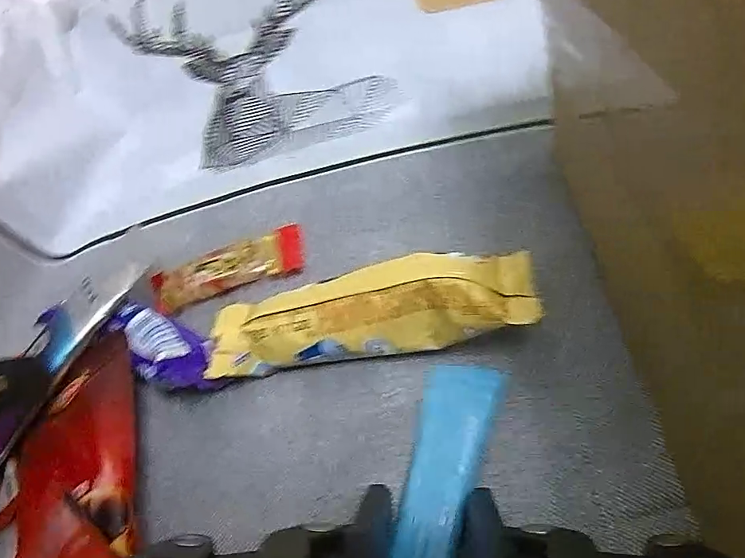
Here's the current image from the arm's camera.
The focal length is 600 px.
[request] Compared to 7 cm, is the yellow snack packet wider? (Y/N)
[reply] N
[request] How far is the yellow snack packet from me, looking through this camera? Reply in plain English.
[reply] The depth of the yellow snack packet is 19.3 cm.
